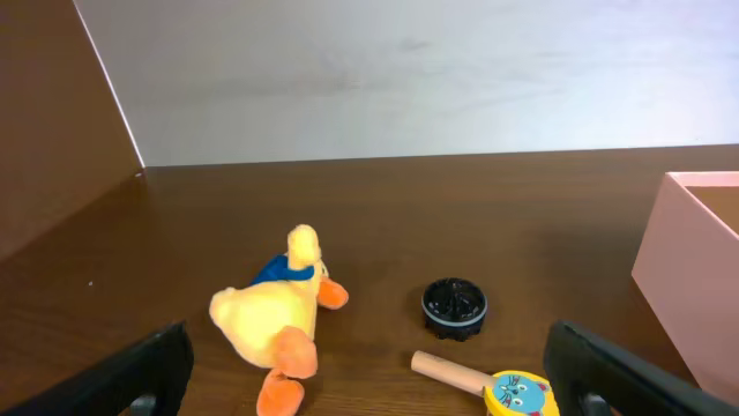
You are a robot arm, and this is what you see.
1. If you guide a person facing the camera toward the wooden-handled yellow-and-blue rattle by clock directions, with 12 straight ahead, is it closer to 9 o'clock or 3 o'clock?
9 o'clock
2. Exchanging the yellow plush duck with the wooden-handled yellow-and-blue rattle, does the yellow plush duck travel toward the image's left or right side?
right
3. Using column numbers that increase to the right, is the column of the black round cap at 454,306 the smaller number compared with the yellow plush duck?
no
